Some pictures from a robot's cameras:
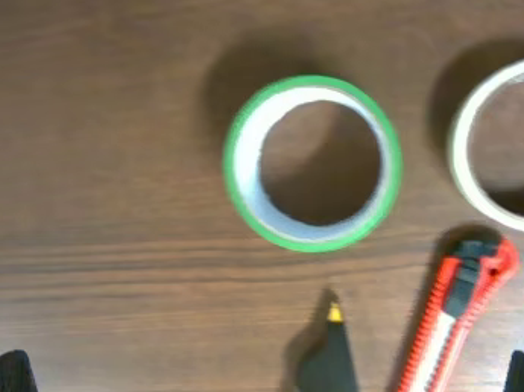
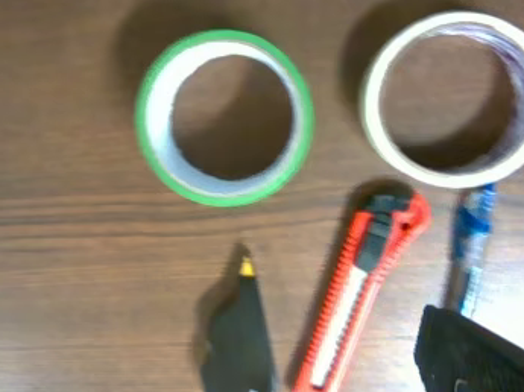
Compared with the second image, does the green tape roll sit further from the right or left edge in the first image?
left
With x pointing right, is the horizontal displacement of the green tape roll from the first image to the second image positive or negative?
negative
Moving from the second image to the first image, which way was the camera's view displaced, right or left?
left
